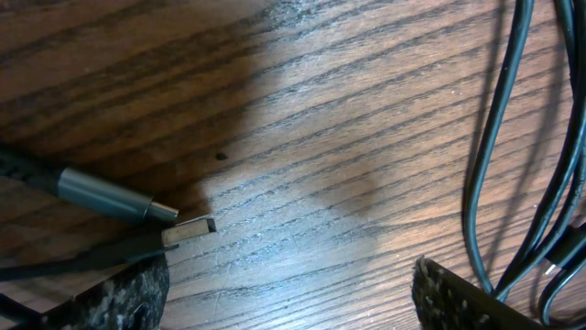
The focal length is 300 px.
**Question:** Find the depth of the point at (497, 105). [centimetres] No need to be exact. Tell me briefly.
**Answer:** 10 cm or so.

**Question:** Camera distance of the point at (31, 272), in centimetres? No need to be exact. Tell me briefly.
**Answer:** Looks like 8 cm.

**Question:** Along the viewing direction, how far away is the point at (165, 76), in centimetres? No need to be exact. Answer in a sentence.
**Answer:** Its depth is about 7 cm.

